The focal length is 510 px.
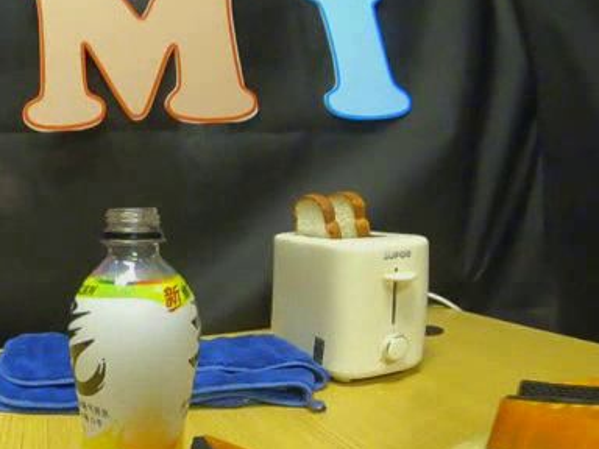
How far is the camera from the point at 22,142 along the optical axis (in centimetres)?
58.7

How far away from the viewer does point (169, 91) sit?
68.4 centimetres

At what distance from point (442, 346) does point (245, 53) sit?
56.0 centimetres

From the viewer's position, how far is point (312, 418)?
0.422 meters

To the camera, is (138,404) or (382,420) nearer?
(138,404)

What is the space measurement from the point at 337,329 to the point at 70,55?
53.0cm

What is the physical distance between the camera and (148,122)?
67.1 centimetres

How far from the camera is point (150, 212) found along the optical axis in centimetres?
21.4

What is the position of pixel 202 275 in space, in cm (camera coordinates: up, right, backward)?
(-8.3, -14.0, -71.3)

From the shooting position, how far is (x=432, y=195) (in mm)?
925

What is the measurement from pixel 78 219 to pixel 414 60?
0.714 meters

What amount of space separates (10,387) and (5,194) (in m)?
0.329

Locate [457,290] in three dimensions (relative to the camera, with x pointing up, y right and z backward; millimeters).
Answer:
(-142, 336, -983)

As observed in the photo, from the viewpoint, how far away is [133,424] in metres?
0.198

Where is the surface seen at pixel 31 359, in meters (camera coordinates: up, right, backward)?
(-0.155, -0.251, -0.419)

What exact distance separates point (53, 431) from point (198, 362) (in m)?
0.168

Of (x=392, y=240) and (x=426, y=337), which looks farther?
(x=426, y=337)

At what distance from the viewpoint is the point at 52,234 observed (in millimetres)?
613

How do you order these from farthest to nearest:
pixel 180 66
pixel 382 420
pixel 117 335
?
1. pixel 180 66
2. pixel 382 420
3. pixel 117 335

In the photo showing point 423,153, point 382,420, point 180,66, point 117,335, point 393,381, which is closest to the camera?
point 117,335

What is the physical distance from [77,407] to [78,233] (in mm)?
325

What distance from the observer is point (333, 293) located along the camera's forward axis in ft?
1.695
